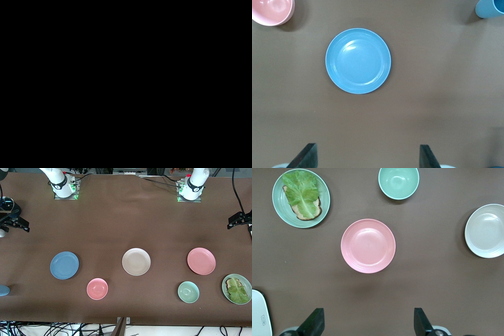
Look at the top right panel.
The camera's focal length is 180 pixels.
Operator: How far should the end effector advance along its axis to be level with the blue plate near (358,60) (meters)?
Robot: 0.399 m
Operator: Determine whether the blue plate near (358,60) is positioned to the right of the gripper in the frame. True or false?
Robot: false
